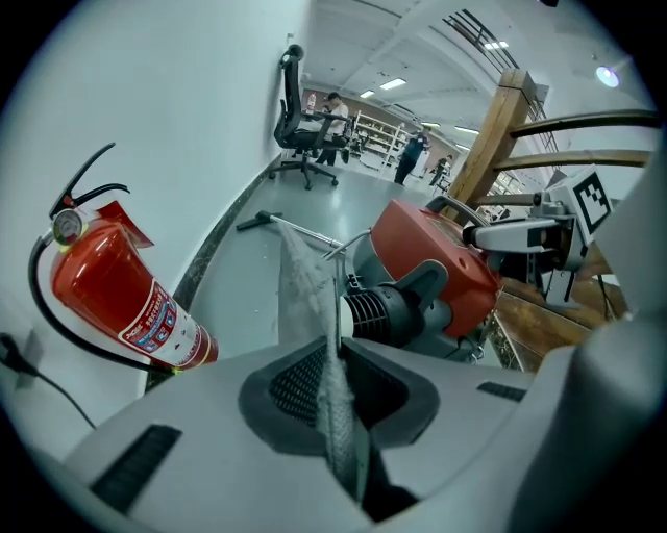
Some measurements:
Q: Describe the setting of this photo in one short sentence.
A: It is a large indoor workspace with a smooth grey floor, white walls and ceiling lights.
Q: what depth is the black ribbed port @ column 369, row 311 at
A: approximately 12.4cm
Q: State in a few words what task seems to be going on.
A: Possibly handling the red machine; the task is unclear
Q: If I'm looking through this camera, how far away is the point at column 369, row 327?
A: approximately 12.3cm
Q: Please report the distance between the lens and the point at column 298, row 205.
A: approximately 104.2cm
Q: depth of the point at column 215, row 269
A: approximately 51.9cm
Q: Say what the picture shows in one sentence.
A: A fisheye view past a pale grey device shows a fire extinguisher by a white wall, a red machine with a black ribbed part, a wooden frame, and an office chair and people in the background.
